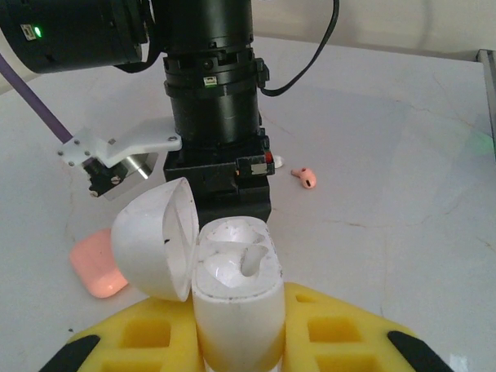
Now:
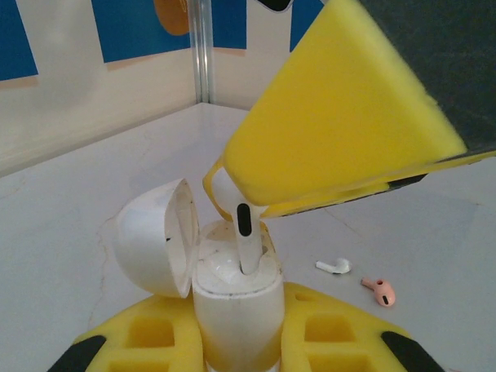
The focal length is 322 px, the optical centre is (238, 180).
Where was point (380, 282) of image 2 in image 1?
[304, 169]
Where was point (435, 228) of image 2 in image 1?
[358, 124]
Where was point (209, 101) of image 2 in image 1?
hidden
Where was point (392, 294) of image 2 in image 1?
[314, 178]
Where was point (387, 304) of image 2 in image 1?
[309, 186]
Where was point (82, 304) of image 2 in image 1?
[57, 216]
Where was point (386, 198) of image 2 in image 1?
[320, 103]
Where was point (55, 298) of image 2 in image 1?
[32, 214]
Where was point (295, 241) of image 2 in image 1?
hidden
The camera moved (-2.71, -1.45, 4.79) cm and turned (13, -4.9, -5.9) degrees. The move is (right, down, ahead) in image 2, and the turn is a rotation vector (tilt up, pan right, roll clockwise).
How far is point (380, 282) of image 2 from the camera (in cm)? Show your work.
In image 1: (304, 169)
Lens distortion: small
Without the rotation = (304, 169) rotated by (-13, 4.9, 5.9) degrees = (332, 252)
Shift in x = 332 - 380 = -48 px
Pixels from centre = 332 - 238 = 94 px
Depth = (focal length * move right - pixels from centre * move ahead) / shift = (322 * (-2.71) - 94 * 4.79) / (-48) = (-872.62 - 450.26) / (-48) = -1322.88 / (-48) = 27.6 cm
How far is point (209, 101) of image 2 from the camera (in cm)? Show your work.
In image 1: hidden, so can't triangulate
Depth by eye ~ 85.2 cm
